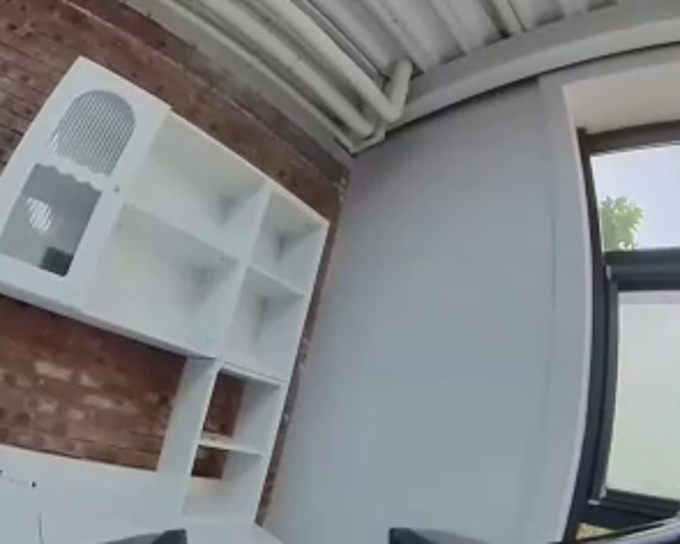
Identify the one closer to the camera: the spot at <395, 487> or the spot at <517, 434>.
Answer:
The spot at <517, 434>.
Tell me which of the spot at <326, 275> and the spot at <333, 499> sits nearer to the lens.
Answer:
The spot at <333, 499>.
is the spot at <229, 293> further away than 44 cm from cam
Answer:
Yes.
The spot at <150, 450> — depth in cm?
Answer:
Around 103.2 cm.
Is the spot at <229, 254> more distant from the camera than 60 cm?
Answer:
Yes.
